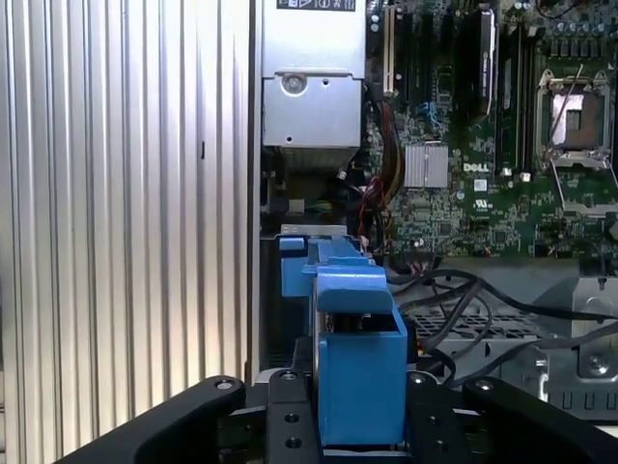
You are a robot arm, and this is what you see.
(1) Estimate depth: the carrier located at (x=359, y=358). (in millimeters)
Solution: 102
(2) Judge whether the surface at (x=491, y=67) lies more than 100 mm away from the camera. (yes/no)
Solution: Yes.
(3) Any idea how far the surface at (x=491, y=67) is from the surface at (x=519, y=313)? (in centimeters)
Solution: 24.5
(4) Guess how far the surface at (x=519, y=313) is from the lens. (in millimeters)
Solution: 396
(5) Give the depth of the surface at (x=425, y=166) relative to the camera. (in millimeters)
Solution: 384
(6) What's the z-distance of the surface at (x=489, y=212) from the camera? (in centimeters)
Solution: 39.4
